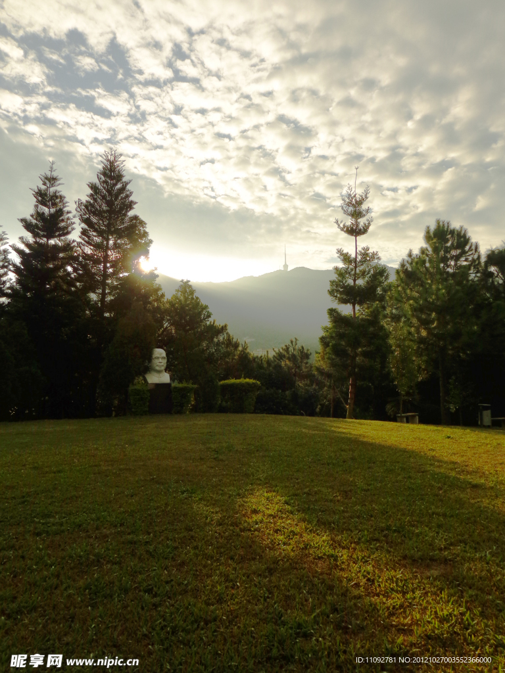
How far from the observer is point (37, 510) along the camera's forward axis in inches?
140

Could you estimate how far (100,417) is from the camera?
48.3 ft

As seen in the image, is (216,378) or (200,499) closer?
(200,499)

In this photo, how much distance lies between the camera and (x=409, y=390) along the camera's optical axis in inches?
714

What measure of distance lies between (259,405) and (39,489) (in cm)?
2169

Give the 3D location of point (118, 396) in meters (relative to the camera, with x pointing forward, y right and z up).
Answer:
(13.68, -4.94, -2.21)

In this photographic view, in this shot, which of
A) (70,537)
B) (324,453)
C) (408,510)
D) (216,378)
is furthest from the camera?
(216,378)

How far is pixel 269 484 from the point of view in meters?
4.50

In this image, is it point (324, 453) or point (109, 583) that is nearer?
point (109, 583)

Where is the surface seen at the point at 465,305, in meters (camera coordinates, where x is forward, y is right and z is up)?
(15.52, 8.87, 1.30)

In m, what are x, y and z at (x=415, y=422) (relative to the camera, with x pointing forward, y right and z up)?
(15.45, 6.76, -3.56)

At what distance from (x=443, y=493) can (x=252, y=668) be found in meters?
3.17

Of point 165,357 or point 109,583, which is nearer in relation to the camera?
point 109,583

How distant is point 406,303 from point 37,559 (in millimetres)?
16410

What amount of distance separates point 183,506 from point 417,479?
2954 mm

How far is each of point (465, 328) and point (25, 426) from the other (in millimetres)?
15802

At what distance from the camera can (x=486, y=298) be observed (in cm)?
1744

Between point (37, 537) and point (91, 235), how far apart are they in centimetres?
1697

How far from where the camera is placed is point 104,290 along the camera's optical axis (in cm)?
1683

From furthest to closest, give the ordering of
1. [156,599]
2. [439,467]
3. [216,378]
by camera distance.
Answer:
[216,378] → [439,467] → [156,599]

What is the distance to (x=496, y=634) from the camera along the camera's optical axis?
6.47 feet

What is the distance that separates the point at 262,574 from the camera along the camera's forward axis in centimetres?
254

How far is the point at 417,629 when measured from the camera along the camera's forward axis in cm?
201
